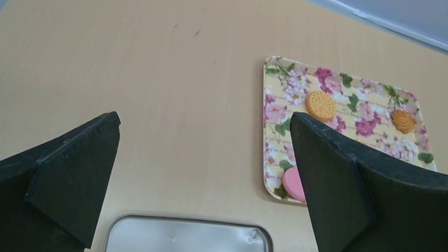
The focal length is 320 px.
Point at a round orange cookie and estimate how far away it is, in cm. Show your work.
Position in the image: (321, 105)
Endpoints: (307, 96), (334, 114)
Size in the image = sqrt((334 - 307)^2 + (114 - 96)^2) = 32 px
Actual size: about 4.8 cm
Distance from the camera = focal length * actual size / size in the image = 320 * 4.8 / 32 = 48.0 cm
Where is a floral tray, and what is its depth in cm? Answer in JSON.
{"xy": [366, 102], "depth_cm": 51.9}
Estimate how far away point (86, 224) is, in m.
0.114
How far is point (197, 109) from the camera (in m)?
0.420
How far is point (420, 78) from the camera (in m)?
0.601
